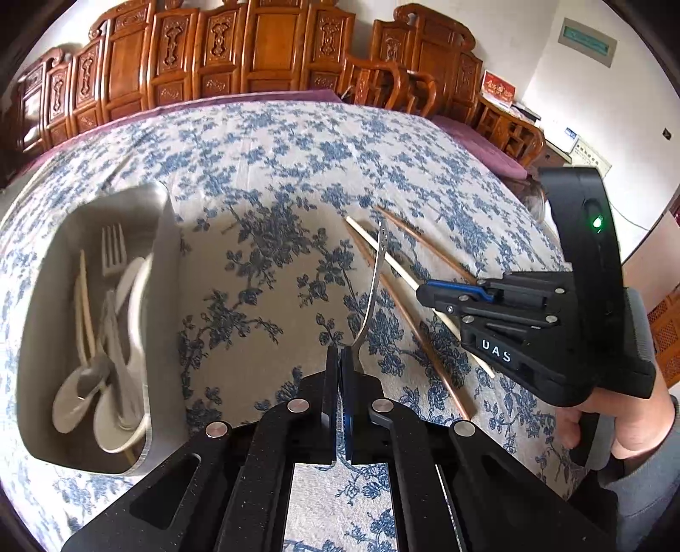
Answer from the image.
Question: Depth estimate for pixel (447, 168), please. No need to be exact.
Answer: 393 millimetres

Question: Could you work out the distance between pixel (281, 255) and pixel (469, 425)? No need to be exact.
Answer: 184 millimetres

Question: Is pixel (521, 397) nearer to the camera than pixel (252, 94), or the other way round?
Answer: pixel (521, 397)

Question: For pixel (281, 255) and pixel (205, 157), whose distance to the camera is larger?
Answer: pixel (205, 157)

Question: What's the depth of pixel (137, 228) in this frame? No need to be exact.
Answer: 182 millimetres

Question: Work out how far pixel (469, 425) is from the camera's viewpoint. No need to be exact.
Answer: 64 millimetres

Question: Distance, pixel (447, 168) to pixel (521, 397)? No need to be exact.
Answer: 377 millimetres

